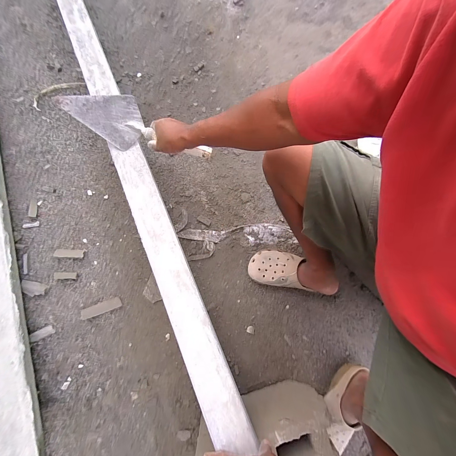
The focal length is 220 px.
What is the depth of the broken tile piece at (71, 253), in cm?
66.2
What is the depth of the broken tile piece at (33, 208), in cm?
69.1
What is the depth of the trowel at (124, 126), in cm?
54.7
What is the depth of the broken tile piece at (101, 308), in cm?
62.4
